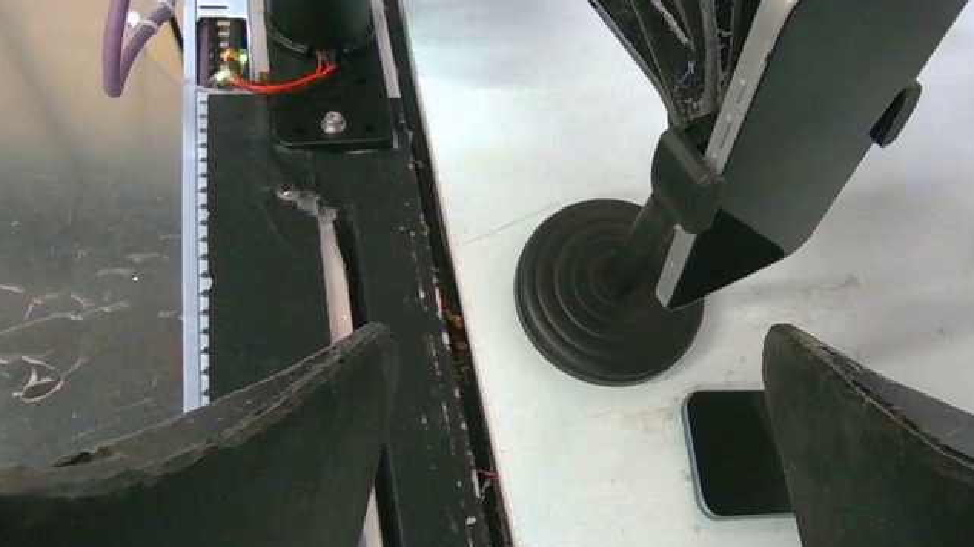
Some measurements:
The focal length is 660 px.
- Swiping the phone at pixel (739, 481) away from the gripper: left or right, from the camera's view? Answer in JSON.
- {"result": "right"}
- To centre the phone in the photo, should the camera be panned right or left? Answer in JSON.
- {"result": "right"}
